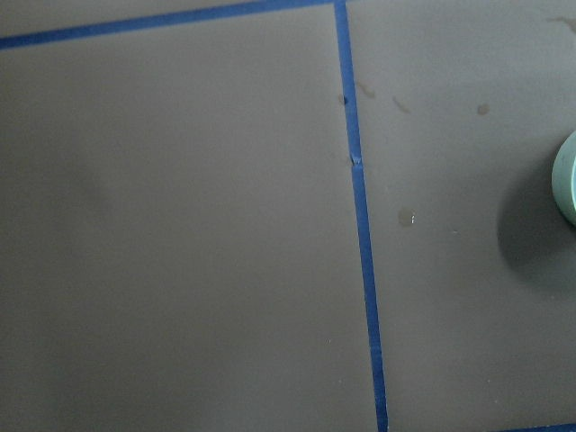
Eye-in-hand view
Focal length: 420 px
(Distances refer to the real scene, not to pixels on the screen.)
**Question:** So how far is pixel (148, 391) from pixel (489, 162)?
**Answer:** 13.9 in.

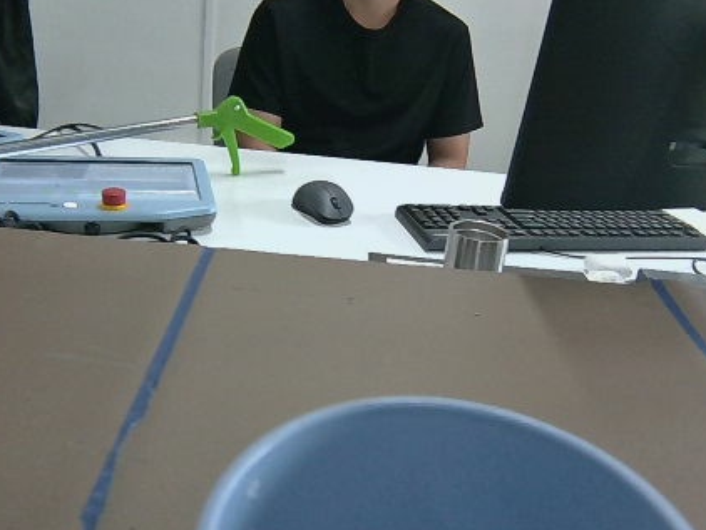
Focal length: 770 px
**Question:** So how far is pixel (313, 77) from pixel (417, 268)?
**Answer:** 34.9 in.

